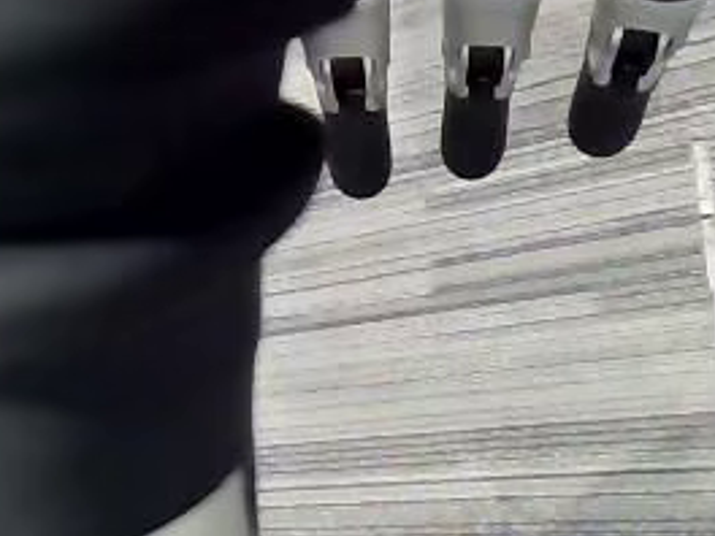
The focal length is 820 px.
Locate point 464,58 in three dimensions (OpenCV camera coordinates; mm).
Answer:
(22, -43, 165)

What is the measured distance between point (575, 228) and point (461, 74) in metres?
0.444

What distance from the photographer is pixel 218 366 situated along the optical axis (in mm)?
66

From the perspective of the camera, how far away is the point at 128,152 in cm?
5.3

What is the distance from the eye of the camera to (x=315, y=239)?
0.720 meters

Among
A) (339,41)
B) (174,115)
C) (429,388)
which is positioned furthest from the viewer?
(429,388)

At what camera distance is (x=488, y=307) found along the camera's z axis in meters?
0.630

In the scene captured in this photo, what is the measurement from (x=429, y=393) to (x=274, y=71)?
2.014 feet

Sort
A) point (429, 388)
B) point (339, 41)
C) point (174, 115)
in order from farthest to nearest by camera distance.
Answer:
point (429, 388), point (339, 41), point (174, 115)

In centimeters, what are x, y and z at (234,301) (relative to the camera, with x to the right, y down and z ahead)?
(-0.9, 0.3, 6.5)

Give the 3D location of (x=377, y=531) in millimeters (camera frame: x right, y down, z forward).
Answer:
(18, 218, 685)

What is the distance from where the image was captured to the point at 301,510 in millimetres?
727

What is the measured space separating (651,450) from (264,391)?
347 millimetres

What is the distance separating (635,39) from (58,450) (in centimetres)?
12.1

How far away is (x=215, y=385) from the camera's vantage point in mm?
67

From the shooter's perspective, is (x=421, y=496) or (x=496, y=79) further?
(x=421, y=496)

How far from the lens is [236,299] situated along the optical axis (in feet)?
0.216

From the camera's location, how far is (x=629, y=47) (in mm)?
144

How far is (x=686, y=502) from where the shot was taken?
546 millimetres

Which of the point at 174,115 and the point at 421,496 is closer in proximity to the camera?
the point at 174,115

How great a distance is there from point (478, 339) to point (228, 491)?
57.1cm

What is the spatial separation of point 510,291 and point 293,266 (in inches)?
8.17

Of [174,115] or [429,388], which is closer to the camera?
[174,115]
